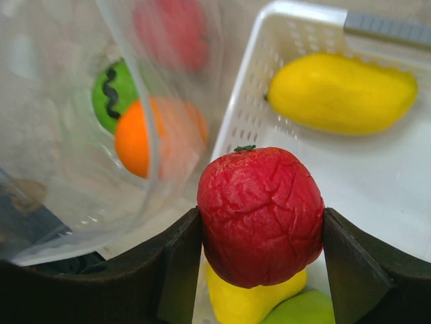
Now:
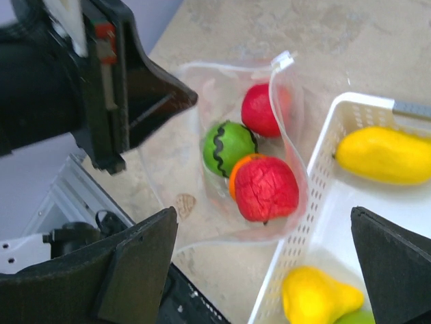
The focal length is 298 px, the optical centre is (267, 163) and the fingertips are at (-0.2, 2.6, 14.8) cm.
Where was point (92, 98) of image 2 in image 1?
out of view
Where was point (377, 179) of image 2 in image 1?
[324, 128]
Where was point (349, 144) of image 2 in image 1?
[286, 81]
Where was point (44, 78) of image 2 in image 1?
out of view
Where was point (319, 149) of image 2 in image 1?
[239, 91]
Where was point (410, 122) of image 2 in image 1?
[368, 46]
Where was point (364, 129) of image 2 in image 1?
[307, 57]
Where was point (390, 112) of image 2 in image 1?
[341, 31]
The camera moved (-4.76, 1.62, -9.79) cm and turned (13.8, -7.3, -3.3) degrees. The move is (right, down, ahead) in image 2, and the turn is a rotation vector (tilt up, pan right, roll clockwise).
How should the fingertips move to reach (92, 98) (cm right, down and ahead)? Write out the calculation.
Same point in image 1: out of view, so can't triangulate
Depth ≈ 14.8 cm
Right of the camera = (x - centre x) × depth / focal length = (92 - 267) × 14.8 / 298 = -8.7 cm
Down from the camera = (y - centre y) × depth / focal length = (98 - 163) × 14.8 / 298 = -3.2 cm
Offset = (right, down, depth) - fingertips = (-8.7, -3.2, 14.8) - (-0.2, 2.6, 14.8) = (-8.5, -5.8, 0.0) cm
Is that point where the fingertips would close? no
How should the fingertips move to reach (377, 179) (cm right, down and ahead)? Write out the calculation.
Same point in image 1: (324, 128)
Lens distortion: small
Corrected for the turn = (324, 128) rotated by (-13.8, 7.3, 3.3) degrees = (365, 205)
Parallax in y = 205 - 179 = 26 px
Pixels from centre = 205 - 163 = 42 px
Depth = (focal length × move down - pixels from centre × move ahead) / parallax = (298 × 1.62 - 42 × (-9.79)) / 26 = (482.76 - (-411.18)) / 26 = 893.94 / 26 = 34.4 cm
Right of the camera = (x - centre x) × depth / focal length = (377 - 267) × 34.4 / 298 = 12.7 cm
Down from the camera = (y - centre y) × depth / focal length = (179 - 163) × 34.4 / 298 = 1.8 cm
Offset = (right, down, depth) - fingertips = (12.7, 1.8, 34.4) - (-0.2, 2.6, 14.8) = (12.9, -0.8, 19.6) cm
Is that point where the fingertips would close? no
